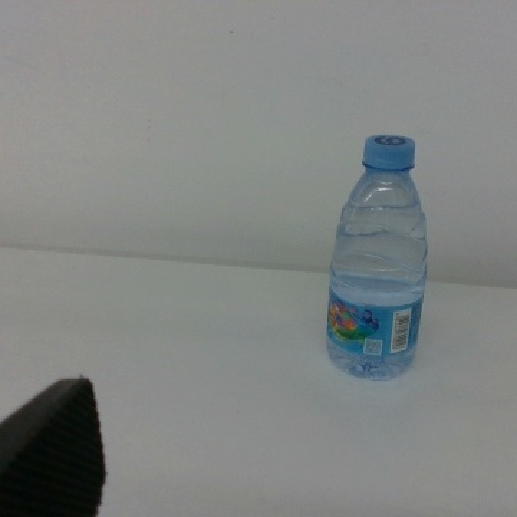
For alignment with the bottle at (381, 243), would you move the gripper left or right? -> right
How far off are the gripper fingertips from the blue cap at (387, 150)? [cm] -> 33.8 cm
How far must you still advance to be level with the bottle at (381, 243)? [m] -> 0.319 m
